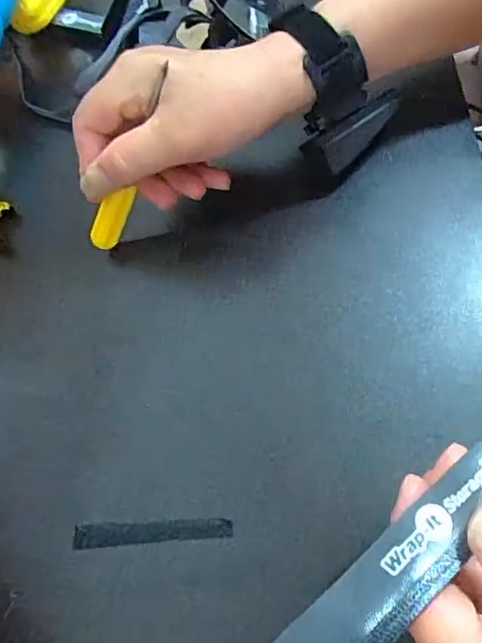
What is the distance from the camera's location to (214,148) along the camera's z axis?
0.300 meters

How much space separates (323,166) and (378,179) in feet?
0.125

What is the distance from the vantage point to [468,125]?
1.134ft

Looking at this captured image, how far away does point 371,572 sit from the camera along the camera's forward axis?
0.193 m

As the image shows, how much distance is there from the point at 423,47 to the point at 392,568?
31.8 cm

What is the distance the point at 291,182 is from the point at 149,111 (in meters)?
0.100

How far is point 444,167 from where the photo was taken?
338 mm

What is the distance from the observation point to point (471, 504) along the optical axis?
19.9cm

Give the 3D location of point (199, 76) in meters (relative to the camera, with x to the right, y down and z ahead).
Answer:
(-0.020, -0.134, 0.288)

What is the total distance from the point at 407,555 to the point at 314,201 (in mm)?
231

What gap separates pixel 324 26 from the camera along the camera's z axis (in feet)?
0.936

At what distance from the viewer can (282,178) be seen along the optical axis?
348 mm

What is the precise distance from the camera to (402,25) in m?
0.321

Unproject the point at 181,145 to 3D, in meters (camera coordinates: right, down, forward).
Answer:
(-0.029, -0.098, 0.295)

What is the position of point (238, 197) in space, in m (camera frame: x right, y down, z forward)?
(0.002, -0.084, 0.356)

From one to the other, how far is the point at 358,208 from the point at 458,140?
0.088 meters

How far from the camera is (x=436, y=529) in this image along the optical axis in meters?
0.196
